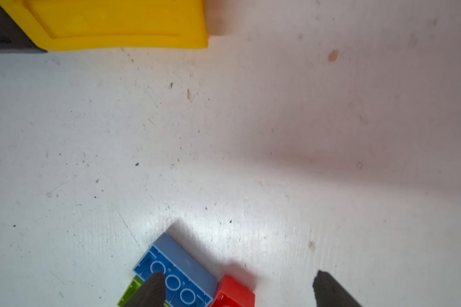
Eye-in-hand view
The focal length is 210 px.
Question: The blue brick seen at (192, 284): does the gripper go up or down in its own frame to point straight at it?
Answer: down

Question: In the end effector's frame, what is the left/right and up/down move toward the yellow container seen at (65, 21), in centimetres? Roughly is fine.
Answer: 11 to the left, 10 up

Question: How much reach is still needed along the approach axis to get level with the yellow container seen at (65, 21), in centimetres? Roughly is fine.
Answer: 9

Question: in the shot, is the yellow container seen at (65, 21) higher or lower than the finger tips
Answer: higher

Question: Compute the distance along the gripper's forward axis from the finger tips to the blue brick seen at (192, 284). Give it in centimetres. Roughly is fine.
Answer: 5

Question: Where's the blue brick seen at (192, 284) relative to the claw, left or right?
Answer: left

